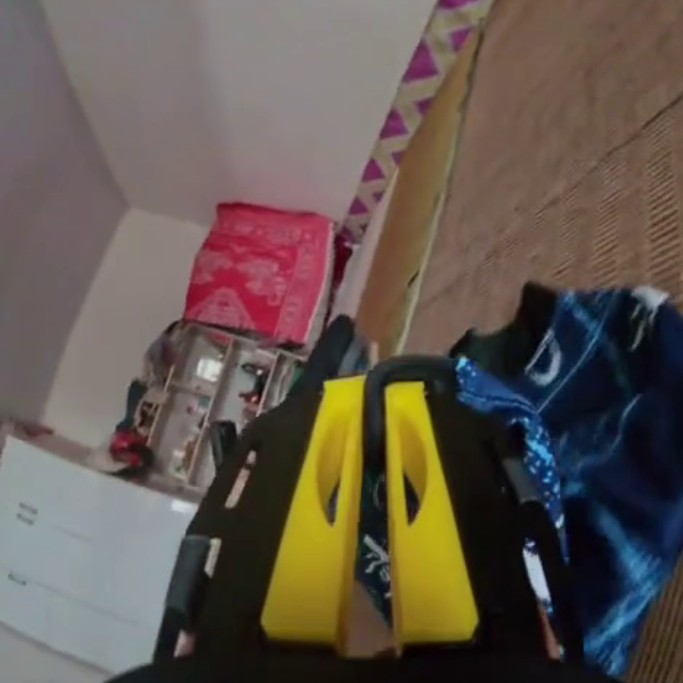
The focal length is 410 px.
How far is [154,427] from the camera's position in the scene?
3181 millimetres

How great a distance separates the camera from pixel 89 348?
338.6cm

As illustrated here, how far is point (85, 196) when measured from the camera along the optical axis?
3.015 metres

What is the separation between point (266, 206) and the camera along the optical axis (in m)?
3.396

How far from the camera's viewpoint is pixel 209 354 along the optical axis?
3562 millimetres

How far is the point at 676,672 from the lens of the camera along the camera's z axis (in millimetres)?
146

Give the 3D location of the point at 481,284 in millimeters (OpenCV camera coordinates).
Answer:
(226, -96, 649)

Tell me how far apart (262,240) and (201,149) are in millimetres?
883

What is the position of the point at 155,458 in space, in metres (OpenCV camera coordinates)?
(-1.539, 0.921, 3.145)

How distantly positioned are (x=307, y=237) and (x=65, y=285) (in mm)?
2123

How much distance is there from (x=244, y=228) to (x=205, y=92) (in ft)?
4.209

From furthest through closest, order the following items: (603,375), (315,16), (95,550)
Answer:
(95,550), (315,16), (603,375)

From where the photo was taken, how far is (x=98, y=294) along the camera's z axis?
137.69 inches

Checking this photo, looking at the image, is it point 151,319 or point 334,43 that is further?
point 151,319

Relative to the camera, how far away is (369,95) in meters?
2.067

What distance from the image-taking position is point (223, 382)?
3.493 metres

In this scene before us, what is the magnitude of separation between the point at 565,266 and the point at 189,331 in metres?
3.449

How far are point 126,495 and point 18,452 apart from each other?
0.933 meters

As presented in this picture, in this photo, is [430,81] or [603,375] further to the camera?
[430,81]

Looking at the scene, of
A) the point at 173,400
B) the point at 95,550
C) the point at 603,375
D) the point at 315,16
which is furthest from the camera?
the point at 173,400

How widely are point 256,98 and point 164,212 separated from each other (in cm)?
192.4

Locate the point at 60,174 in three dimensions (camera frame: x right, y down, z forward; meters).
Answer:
(-2.113, -1.278, 2.626)
